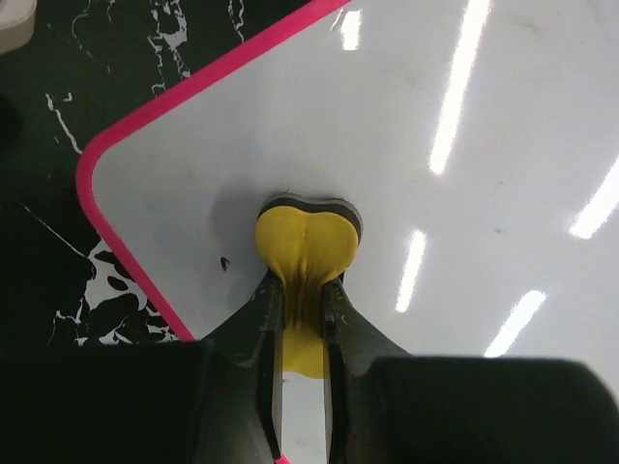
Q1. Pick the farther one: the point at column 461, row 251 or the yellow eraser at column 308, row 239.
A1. The point at column 461, row 251

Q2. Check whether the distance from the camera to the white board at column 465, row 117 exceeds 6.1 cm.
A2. Yes

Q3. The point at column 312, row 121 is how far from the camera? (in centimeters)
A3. 12.7 cm

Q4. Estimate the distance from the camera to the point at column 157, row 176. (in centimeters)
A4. 14.2 cm

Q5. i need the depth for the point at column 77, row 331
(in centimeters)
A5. 16.3 cm

